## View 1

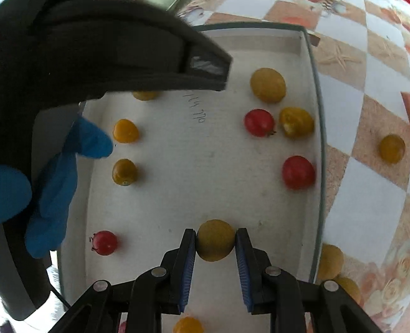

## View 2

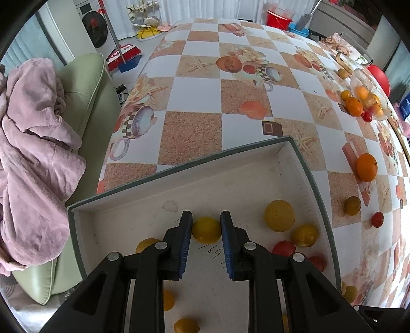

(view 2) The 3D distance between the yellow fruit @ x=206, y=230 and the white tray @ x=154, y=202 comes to 51 millimeters.
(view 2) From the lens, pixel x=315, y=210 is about 108 millimeters away.
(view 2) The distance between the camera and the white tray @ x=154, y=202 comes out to 130 millimeters.
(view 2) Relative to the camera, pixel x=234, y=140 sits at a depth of 158 millimeters.
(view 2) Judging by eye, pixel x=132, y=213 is 127 millimeters from the camera.
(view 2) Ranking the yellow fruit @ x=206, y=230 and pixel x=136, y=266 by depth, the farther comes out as the yellow fruit @ x=206, y=230.
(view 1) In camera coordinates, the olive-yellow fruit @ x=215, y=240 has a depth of 107 millimeters.
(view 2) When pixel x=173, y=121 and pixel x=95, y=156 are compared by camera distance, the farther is pixel x=95, y=156.
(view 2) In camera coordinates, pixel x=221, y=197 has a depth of 132 millimeters.
